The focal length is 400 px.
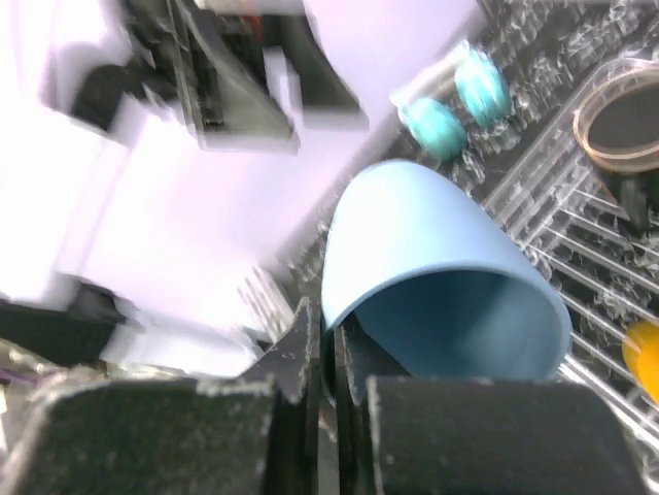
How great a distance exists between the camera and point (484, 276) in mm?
164

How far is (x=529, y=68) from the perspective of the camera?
0.681 metres

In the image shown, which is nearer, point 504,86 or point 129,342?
point 129,342

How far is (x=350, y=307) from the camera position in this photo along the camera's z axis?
107mm

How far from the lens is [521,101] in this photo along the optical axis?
2.175 feet

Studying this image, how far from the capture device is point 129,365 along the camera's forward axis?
43.6cm

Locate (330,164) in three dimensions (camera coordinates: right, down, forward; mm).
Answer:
(-7, -178, 823)

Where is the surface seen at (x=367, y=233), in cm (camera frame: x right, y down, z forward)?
(1.1, -0.6, 13.2)

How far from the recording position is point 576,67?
2.037ft

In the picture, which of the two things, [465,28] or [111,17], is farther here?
[465,28]

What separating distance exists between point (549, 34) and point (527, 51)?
39 mm

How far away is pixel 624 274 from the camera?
46.0 cm

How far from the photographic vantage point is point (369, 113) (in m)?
0.804

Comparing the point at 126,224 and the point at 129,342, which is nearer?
the point at 129,342

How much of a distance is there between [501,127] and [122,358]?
646mm

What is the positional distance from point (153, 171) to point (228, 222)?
6.54 inches

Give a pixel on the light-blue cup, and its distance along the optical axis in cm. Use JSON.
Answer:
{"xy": [432, 258], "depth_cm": 10.4}

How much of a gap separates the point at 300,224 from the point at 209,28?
58.5 centimetres
